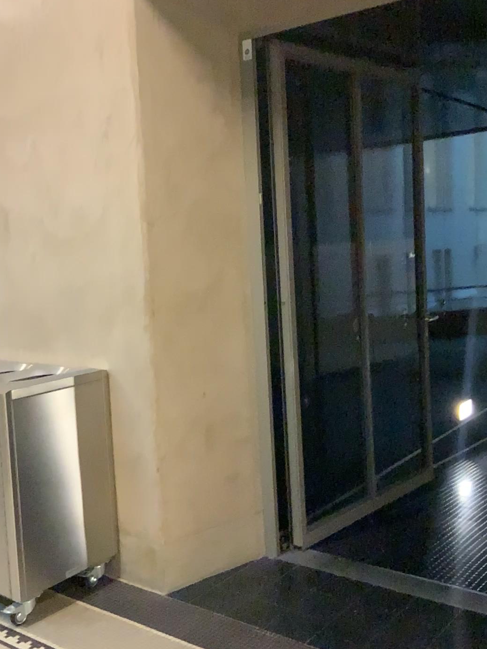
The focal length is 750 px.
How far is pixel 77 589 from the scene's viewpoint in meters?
3.40

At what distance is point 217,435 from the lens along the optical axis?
11.7 feet

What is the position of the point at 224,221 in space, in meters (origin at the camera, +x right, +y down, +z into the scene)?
(-0.09, -0.49, 3.51)

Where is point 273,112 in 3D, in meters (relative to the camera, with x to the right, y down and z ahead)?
(0.14, -1.00, 3.52)

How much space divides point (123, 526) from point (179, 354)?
877mm

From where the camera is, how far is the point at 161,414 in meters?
3.34

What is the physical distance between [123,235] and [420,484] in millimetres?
2547

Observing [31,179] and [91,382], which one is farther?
[31,179]

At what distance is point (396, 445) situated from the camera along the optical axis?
5.01m

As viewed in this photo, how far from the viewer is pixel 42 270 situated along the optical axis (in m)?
3.68

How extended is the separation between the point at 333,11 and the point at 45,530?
256 centimetres

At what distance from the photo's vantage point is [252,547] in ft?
12.2

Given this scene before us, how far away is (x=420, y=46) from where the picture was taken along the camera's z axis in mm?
4401

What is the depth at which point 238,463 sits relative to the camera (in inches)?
144

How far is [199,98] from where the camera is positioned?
3.38 meters

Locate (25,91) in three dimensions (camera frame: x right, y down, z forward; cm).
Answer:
(-107, -114, 360)

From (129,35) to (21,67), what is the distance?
76 cm

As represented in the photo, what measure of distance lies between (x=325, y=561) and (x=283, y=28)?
2503mm

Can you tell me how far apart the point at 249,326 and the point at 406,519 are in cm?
151
